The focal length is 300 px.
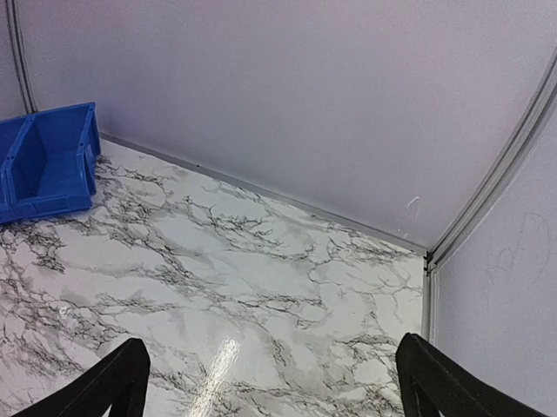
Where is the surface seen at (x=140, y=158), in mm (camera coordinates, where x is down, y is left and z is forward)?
(-104, 284, 605)

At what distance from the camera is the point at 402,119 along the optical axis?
0.422 m

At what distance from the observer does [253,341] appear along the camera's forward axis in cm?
37.2

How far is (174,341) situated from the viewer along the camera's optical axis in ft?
1.155

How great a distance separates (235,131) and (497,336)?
21.37 inches

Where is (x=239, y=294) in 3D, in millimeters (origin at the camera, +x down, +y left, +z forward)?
(128, 46, 422)

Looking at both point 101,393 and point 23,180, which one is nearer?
point 101,393

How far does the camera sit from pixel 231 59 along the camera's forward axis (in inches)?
17.76

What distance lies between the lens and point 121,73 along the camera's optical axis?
535mm

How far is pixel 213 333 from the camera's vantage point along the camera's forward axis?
1.218 feet

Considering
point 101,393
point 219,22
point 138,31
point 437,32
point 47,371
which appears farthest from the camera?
point 138,31

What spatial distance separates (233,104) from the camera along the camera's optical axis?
1.660ft

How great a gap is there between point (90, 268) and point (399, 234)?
555 mm

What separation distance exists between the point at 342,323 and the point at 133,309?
30.0 cm

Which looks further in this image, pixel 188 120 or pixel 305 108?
pixel 188 120

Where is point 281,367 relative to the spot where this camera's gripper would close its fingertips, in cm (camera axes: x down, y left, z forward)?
(15.7, -1.2, 25.8)

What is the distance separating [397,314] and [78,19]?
85.0 cm

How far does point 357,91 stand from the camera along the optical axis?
0.420 meters

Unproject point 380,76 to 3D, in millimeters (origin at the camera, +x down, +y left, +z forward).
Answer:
(-191, -160, 392)

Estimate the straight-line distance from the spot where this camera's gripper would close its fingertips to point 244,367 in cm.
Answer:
29.6

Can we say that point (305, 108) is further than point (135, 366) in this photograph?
Yes

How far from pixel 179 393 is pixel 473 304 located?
0.444 metres

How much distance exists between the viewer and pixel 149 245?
0.454 m

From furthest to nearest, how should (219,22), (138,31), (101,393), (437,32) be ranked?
(138,31), (219,22), (437,32), (101,393)

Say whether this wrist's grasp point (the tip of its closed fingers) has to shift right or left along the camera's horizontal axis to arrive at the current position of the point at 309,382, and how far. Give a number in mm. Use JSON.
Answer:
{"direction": "right", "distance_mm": 48}

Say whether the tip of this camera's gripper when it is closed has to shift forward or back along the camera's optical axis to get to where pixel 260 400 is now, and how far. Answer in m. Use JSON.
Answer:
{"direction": "forward", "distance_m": 0.221}

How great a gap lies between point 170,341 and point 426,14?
55.6 cm
